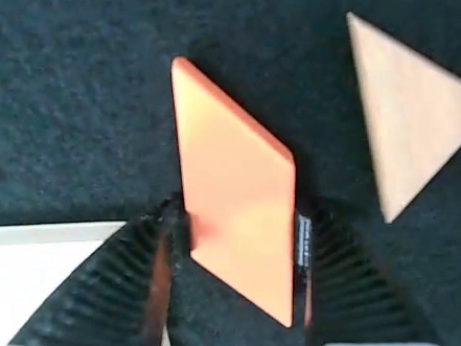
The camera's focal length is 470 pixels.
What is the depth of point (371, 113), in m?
0.097
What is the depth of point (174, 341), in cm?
14.3
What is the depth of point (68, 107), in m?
0.107
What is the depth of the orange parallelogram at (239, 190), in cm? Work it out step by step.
Real span ≈ 2.8 cm
Edge pixels: (183, 196), (295, 185)
Span in pixels = √((295 − 183)² + (196 − 185)²) = 113 px
Depth = focal length × real span / span in pixels = 470 × 2.8 / 113 = 11.6 cm
